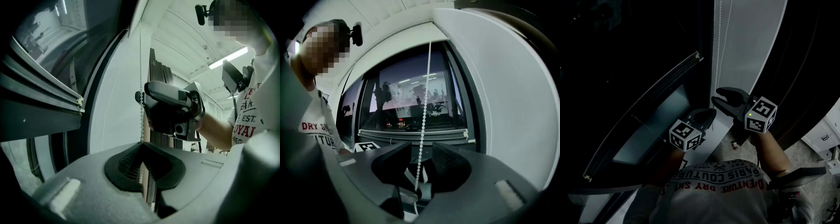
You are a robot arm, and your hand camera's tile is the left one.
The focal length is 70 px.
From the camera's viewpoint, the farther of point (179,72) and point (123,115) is point (179,72).
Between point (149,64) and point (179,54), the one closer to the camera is point (149,64).
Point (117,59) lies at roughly 0.337m from the camera.
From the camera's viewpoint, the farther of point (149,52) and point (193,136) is point (149,52).
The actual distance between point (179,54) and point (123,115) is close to 2.132m.
